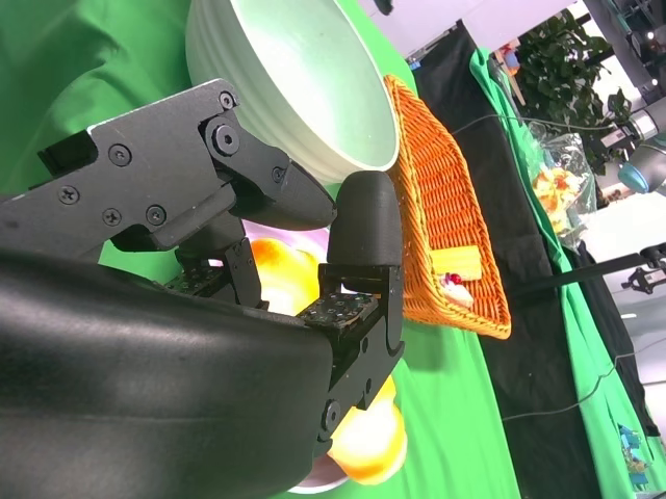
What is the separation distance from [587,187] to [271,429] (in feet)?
3.234

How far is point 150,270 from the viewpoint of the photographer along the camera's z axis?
0.260 meters

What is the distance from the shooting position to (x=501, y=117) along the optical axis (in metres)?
0.948

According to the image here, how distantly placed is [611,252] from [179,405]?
185.3cm

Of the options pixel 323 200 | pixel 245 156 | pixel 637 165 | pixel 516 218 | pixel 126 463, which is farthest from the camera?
pixel 637 165

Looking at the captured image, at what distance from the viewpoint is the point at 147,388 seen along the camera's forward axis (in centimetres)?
6.5

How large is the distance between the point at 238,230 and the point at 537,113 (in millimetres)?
4165

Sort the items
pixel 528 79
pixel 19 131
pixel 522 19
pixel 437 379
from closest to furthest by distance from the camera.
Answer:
pixel 19 131 → pixel 437 379 → pixel 522 19 → pixel 528 79

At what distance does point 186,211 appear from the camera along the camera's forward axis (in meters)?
0.101

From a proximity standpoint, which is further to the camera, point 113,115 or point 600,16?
point 600,16

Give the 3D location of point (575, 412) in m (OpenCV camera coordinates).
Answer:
(0.407, 0.280, 0.684)

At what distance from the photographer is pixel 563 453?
66.8cm

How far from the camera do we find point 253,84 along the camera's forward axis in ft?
0.769

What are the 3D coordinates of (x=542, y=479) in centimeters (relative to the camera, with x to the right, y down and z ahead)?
(34.4, 38.9, 67.1)

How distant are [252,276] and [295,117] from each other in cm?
11.1

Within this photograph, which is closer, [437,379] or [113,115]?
[113,115]

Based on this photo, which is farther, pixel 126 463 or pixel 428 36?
pixel 428 36

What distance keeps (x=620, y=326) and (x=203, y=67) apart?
3.962ft

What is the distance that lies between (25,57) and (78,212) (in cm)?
22.9

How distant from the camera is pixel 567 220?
904 mm

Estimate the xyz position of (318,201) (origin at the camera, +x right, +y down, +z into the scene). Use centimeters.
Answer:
(-0.7, -1.7, 14.5)

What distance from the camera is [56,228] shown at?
0.253ft

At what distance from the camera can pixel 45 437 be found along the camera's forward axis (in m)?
0.056
